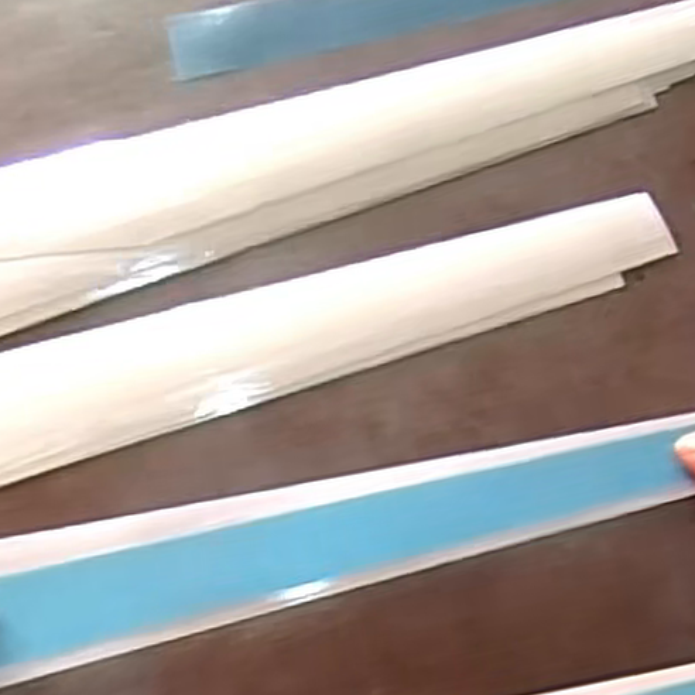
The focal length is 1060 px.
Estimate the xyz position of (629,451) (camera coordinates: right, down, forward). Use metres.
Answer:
(0.072, 0.026, 0.268)

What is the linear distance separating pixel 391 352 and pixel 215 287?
0.050m

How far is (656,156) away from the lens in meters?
0.298

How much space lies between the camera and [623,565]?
0.258 meters

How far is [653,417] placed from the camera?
27.3 centimetres

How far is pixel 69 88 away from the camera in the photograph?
0.991 ft

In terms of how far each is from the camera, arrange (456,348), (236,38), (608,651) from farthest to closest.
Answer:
(236,38), (456,348), (608,651)

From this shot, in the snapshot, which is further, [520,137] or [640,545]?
[520,137]

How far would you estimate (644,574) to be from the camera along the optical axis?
25.7 cm

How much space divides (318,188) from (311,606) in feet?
0.364

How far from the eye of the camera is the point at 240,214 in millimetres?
283

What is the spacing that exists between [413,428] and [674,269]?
0.086 metres

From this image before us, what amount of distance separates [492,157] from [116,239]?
0.105m

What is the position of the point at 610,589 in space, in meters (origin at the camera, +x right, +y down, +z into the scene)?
(0.064, 0.059, 0.256)

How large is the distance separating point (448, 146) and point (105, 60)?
10.2cm

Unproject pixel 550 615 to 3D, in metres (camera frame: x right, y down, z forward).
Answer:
(0.049, 0.065, 0.254)

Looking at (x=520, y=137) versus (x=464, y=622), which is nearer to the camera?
(x=464, y=622)

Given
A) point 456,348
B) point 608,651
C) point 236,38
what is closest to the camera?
point 608,651

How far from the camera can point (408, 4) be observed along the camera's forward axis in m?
0.319

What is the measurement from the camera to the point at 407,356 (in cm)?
27.4

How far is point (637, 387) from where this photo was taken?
0.275 m

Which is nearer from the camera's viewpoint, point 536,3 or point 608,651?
point 608,651

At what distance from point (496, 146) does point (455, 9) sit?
53 millimetres
